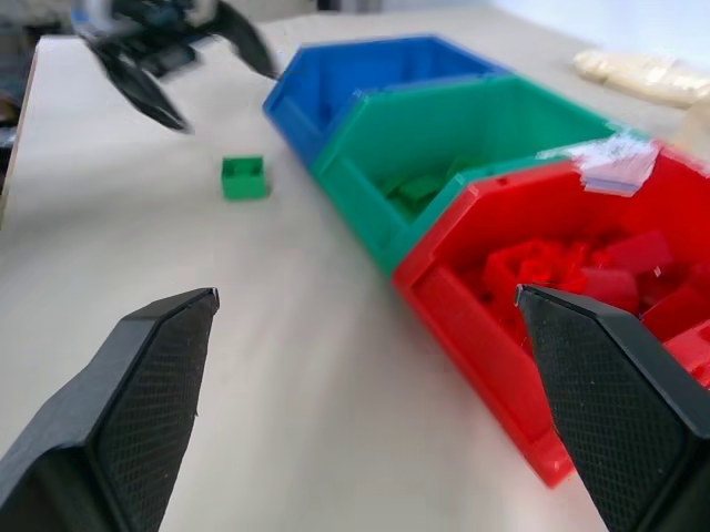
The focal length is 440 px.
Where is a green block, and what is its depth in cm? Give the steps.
Location: (242, 172)
Opposite edges: (221, 179), (265, 177)
Apparent size = √((265 − 221)² + (179 − 177)²) = 44 px
True size ≈ 3.1 cm
Depth = focal length × true size ÷ apparent size = 440 × 3.1 ÷ 44 = 31.0 cm
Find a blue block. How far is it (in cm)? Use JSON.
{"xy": [326, 77], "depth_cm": 38.1}
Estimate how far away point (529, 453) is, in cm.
17.6
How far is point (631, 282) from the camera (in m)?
0.217
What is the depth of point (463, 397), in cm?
21.4
